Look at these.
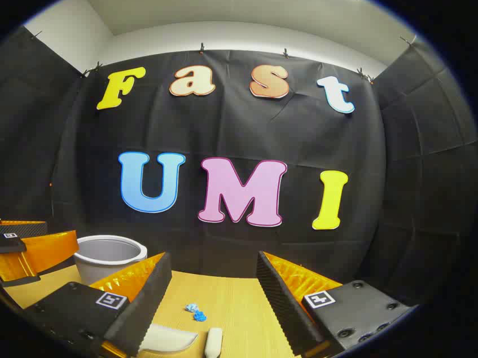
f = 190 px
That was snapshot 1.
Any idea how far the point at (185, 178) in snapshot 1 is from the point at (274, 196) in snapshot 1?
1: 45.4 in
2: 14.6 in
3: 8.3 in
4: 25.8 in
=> 2: 14.6 in
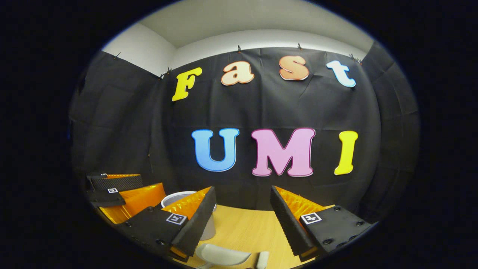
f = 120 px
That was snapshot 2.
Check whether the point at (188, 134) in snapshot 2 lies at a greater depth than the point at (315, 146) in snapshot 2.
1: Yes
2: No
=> 1: Yes
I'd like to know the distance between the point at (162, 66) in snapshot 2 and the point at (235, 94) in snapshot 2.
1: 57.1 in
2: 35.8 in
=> 2: 35.8 in
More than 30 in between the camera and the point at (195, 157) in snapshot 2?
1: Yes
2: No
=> 2: No
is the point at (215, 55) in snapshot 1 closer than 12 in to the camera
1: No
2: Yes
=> 1: No
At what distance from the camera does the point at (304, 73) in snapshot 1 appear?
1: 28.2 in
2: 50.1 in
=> 1: 28.2 in
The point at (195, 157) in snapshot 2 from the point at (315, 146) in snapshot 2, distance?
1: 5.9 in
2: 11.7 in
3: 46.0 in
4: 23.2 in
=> 4: 23.2 in
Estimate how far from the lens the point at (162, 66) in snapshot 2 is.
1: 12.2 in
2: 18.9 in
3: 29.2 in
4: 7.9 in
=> 3: 29.2 in
